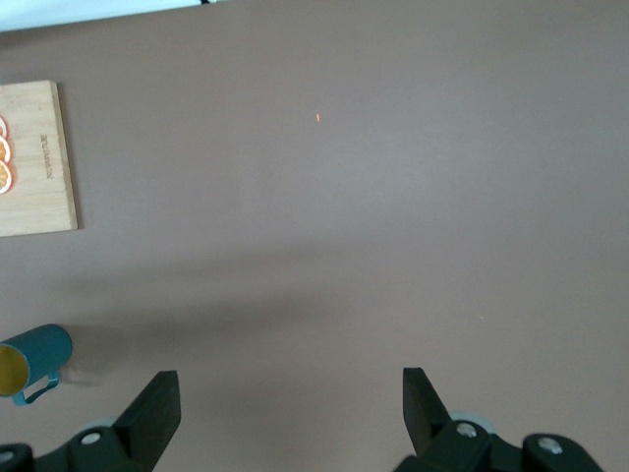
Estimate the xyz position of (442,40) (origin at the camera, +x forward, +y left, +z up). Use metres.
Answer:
(0.570, -0.190, 0.297)

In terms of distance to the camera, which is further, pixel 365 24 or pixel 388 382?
pixel 388 382

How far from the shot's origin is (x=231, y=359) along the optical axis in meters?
0.632

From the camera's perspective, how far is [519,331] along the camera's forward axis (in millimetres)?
605

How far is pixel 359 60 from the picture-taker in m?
0.579

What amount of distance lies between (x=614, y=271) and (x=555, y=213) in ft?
0.430

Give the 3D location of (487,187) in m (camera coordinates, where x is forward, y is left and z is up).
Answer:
(0.587, -0.265, 0.078)

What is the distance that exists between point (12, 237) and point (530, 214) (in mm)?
843

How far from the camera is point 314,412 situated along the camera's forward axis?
633 mm

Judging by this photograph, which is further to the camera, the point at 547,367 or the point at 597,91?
the point at 547,367

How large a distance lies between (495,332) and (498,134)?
1.025 feet

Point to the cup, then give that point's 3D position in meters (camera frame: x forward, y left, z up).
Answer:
(34,362), at (0.561, 0.420, -0.186)

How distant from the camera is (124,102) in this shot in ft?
1.975

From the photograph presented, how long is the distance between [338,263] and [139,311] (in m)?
0.343

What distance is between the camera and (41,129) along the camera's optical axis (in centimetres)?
59.5

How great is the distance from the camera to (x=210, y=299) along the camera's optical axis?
0.625 metres

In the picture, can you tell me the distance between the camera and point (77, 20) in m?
0.592
